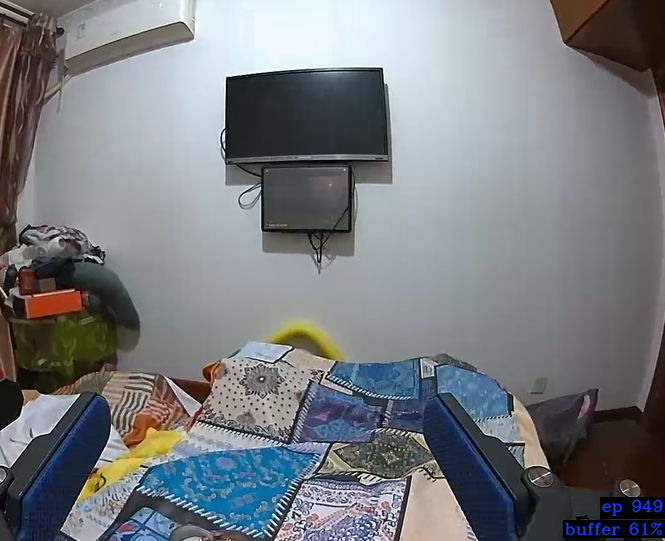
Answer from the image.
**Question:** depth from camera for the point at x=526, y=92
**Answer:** 1.53 metres

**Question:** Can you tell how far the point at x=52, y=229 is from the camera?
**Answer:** 1.49 metres

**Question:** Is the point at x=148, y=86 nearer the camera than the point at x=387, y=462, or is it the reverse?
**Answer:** The point at x=387, y=462

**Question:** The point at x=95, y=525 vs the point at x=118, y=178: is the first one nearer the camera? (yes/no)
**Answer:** Yes

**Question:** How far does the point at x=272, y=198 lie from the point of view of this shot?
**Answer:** 1.60 metres

